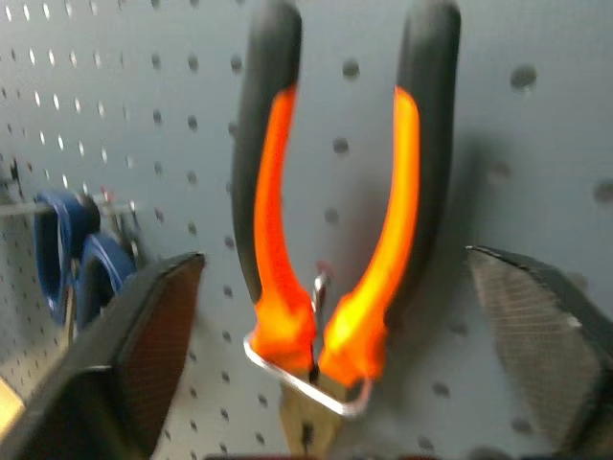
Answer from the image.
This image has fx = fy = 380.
From this vantage point, how far off is the point at [192, 273]? I need it in inches. Maybe 3.7 inches.
is the camera less than 6 inches away from the point at [541, 300] Yes
Estimate the distance that separates the point at [541, 300] and the point at [163, 72]. I need it in inches. 7.4 inches
Q: distance between the point at [93, 339] and the point at [192, 273]? I need it in inches. Approximately 1.2 inches.
